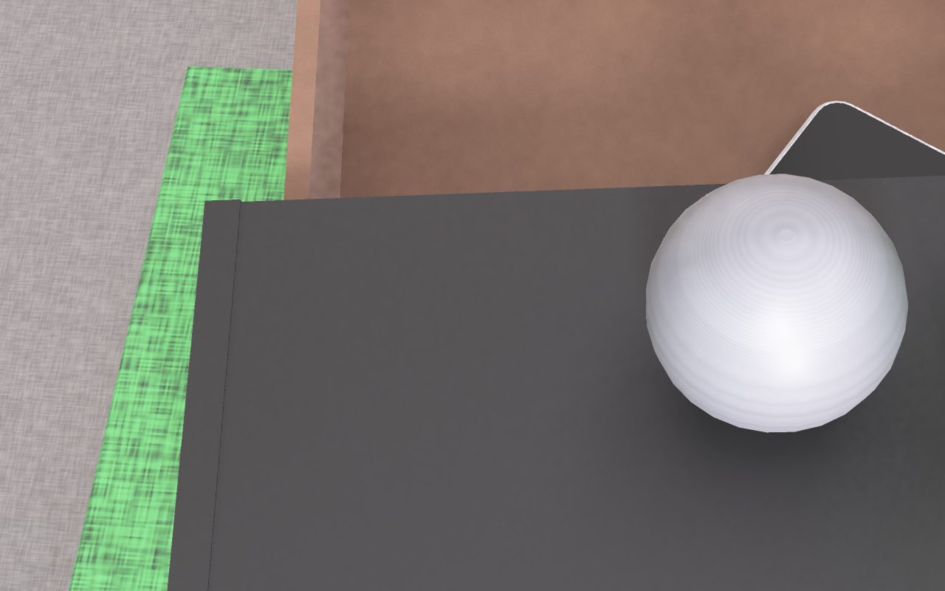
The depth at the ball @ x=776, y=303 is 40.2 cm.
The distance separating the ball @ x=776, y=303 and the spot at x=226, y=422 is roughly 15.9 cm.
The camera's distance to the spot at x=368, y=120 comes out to 62.1 cm.
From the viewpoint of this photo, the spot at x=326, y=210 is 49.9 cm away.
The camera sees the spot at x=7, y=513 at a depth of 188.6 cm.
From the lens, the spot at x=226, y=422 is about 46.6 cm away.
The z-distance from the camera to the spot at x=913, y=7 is 63.0 cm.
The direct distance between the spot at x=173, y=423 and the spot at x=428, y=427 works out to 44.5 cm.
